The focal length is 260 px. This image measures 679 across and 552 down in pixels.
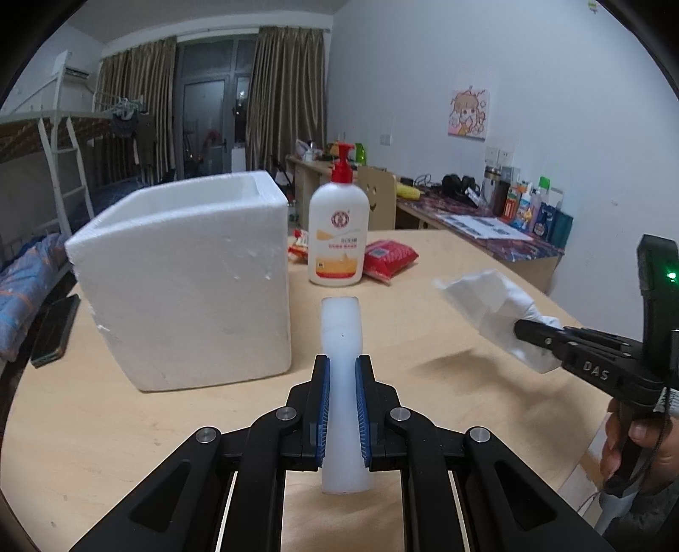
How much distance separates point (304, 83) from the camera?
2.620 meters

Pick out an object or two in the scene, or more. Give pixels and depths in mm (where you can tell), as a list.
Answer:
- pump bottle (338,238): 334 mm
- red packet (388,257): 395 mm
- worktop (425,340): 293 mm
- white foam strip (340,340): 130 mm
- dark phone (55,331)
- white foam box (187,280): 153 mm

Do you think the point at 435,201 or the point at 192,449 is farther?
the point at 435,201

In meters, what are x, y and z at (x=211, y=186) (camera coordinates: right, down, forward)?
(-0.151, -0.126, 0.257)

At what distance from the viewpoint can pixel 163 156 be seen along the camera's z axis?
244.6 cm

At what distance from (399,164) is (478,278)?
192.5 centimetres

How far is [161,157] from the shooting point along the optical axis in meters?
2.436

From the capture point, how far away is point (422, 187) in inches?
51.70

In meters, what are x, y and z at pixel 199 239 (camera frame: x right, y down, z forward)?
(-0.088, -0.034, 0.142)

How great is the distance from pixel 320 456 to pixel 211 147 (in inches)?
152.53

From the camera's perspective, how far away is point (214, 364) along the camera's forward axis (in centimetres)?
19.9

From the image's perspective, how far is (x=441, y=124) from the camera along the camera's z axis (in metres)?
1.277

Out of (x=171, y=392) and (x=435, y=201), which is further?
(x=435, y=201)

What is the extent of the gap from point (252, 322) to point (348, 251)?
19.2cm

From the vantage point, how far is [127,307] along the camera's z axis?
0.468 ft

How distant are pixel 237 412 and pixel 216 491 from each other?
164 millimetres

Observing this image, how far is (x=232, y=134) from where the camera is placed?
2842mm

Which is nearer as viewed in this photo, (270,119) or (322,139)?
(270,119)
